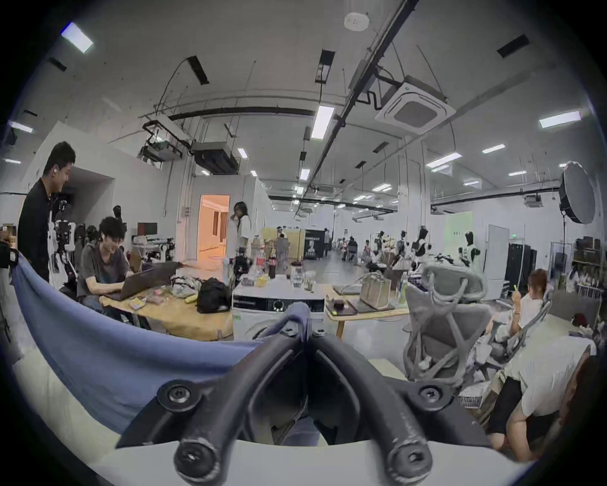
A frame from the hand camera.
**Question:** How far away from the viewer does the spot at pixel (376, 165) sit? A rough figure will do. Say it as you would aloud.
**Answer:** Six hundred fifty-two centimetres.

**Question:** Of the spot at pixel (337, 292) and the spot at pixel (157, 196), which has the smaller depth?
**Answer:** The spot at pixel (337, 292).

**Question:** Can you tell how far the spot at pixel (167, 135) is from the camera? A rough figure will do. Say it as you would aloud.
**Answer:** Three hundred fifty-five centimetres.

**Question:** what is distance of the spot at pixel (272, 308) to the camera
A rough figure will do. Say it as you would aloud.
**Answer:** One hundred four centimetres.

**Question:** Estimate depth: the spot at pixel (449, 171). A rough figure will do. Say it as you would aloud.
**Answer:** Five hundred twenty centimetres.

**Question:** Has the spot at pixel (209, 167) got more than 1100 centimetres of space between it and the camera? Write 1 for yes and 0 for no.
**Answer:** 0

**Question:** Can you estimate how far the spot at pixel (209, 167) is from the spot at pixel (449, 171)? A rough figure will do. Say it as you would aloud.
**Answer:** Eight hundred seventy-four centimetres.

